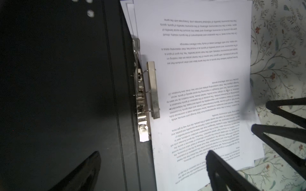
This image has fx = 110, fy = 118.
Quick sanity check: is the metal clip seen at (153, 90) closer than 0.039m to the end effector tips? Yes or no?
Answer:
No.
